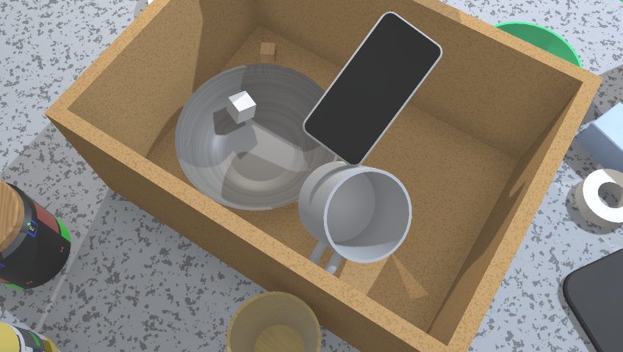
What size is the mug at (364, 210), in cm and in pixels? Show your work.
True size ≈ 11.0 cm
Endpoints: (303, 224), (410, 200)
Apparent size = √((410 - 303)² + (224 - 200)²) = 110 px
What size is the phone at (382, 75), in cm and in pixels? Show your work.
True size ≈ 13.9 cm
Endpoints: (327, 149), (417, 29)
Apparent size = √((417 - 327)² + (149 - 29)²) = 150 px
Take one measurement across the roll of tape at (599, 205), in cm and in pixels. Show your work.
True size ≈ 6.4 cm
Endpoints: (599, 169), (599, 225)
Apparent size = 225 - 169 = 56 px
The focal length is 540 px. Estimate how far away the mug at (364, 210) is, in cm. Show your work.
Distance from the camera = focal length · true size / apparent size = 540 · 11.0 / 110 = 54.0 cm
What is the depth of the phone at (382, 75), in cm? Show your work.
Distance from the camera = focal length · true size / apparent size = 540 · 13.9 / 150 = 50.0 cm
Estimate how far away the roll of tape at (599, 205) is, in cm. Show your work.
Distance from the camera = focal length · true size / apparent size = 540 · 6.4 / 56 = 61.7 cm
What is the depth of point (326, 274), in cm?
41.8
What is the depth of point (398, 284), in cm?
58.3
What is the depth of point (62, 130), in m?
0.496
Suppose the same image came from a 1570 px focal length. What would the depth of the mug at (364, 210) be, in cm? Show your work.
Distance from the camera = focal length · true size / apparent size = 1570 · 11.0 / 110 = 157.0 cm
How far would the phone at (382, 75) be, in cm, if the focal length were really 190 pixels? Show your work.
Distance from the camera = focal length · true size / apparent size = 190 · 13.9 / 150 = 17.6 cm
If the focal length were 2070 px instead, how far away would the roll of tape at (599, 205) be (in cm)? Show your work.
Distance from the camera = focal length · true size / apparent size = 2070 · 6.4 / 56 = 236.6 cm
